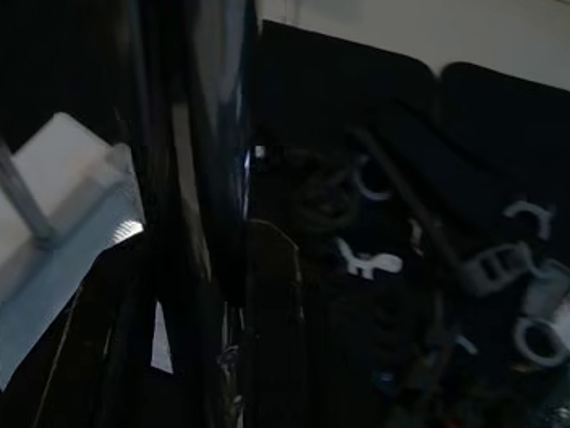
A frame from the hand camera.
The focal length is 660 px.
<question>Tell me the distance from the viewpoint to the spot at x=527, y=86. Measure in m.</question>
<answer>0.878</answer>
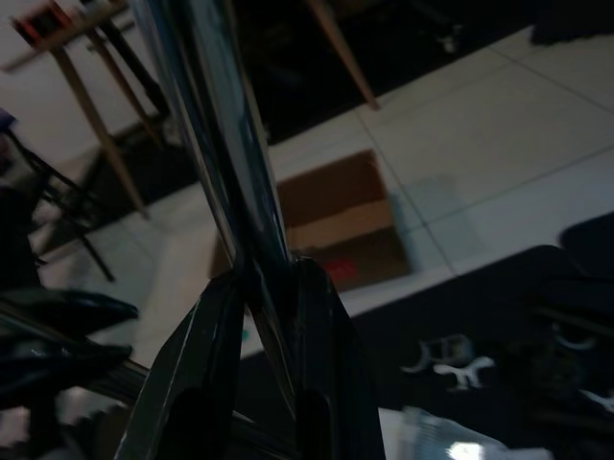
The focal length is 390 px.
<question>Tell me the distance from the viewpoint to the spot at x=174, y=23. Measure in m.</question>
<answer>0.067</answer>
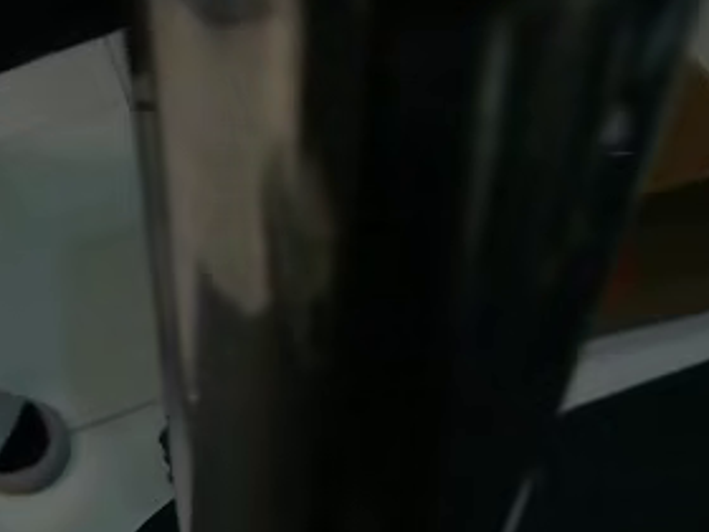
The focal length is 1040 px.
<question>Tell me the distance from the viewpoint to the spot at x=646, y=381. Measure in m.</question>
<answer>0.903</answer>
